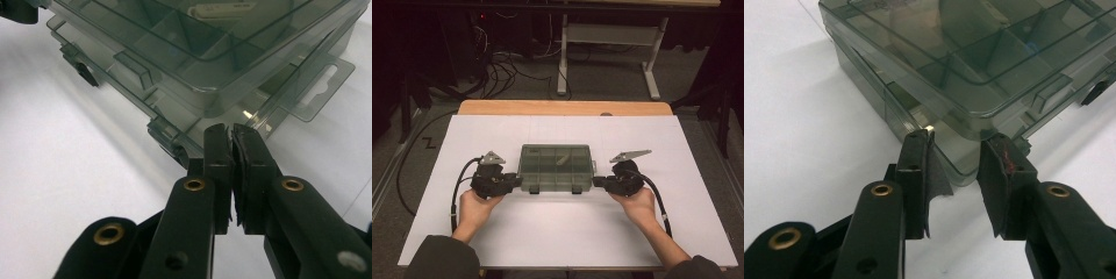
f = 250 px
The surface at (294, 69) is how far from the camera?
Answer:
124 millimetres.
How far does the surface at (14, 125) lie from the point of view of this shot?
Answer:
233 millimetres.
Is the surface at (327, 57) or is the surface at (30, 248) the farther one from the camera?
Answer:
The surface at (30, 248).
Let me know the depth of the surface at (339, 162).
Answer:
134 millimetres.
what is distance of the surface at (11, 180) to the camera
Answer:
204 millimetres.
